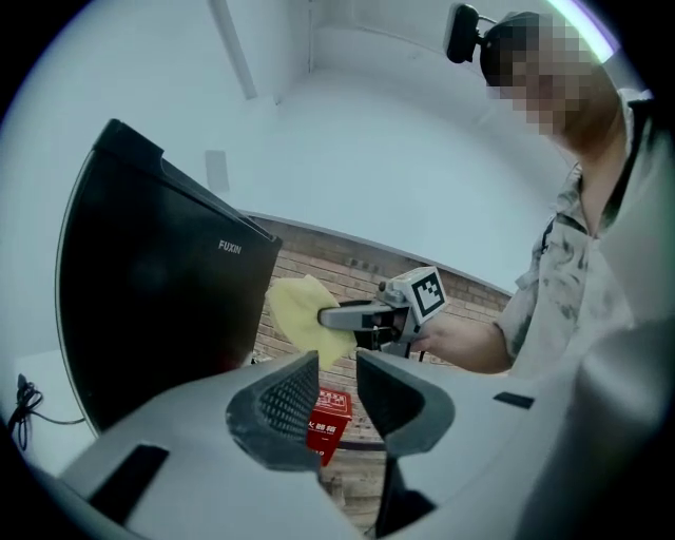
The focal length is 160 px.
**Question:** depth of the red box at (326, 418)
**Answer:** Maybe 641 millimetres.

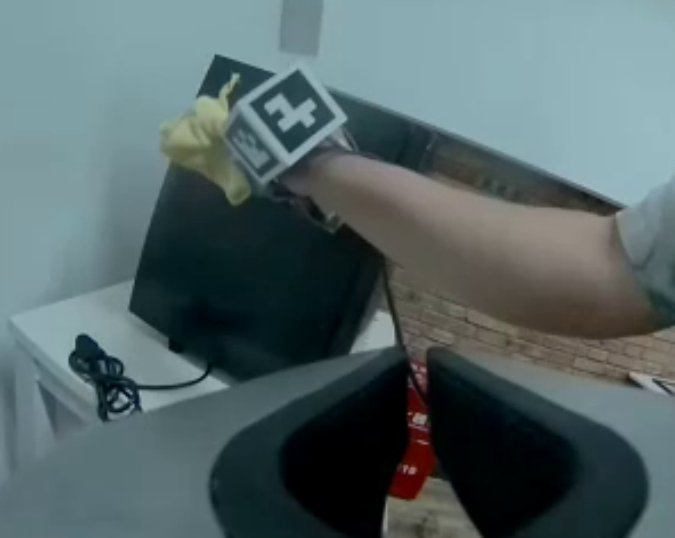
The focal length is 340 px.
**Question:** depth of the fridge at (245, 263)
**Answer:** Maybe 529 millimetres.

